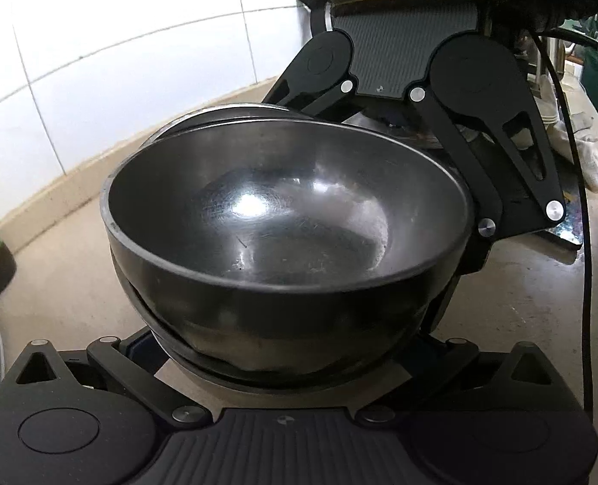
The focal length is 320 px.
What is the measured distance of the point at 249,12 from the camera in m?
0.41

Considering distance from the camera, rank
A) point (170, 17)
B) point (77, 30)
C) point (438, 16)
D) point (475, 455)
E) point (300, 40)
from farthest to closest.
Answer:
1. point (300, 40)
2. point (170, 17)
3. point (77, 30)
4. point (438, 16)
5. point (475, 455)

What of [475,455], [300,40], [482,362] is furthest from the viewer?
[300,40]

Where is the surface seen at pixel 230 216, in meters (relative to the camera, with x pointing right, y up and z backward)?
(-0.031, 0.012, -0.142)

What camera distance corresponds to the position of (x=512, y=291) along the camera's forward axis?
0.502 ft

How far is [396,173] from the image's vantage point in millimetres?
124

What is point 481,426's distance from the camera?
0.05 m

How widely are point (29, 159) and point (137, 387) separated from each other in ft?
1.18

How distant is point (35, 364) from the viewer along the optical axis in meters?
0.07

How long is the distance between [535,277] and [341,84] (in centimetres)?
15.9

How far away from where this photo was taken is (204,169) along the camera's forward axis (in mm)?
137

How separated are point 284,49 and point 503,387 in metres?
0.58

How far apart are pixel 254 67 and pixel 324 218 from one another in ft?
1.44

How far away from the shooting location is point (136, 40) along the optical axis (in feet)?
1.02

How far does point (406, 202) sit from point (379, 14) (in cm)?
10.0

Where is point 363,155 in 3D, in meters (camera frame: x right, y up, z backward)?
(0.028, 0.037, -0.134)

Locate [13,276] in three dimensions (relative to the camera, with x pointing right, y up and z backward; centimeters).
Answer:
(-29.3, -3.5, -23.1)

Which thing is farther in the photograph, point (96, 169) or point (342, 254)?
point (96, 169)

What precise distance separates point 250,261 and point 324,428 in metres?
0.09

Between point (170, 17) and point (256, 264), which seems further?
point (170, 17)

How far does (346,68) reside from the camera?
0.14 meters

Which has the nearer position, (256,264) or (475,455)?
(475,455)

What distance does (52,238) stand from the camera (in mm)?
274
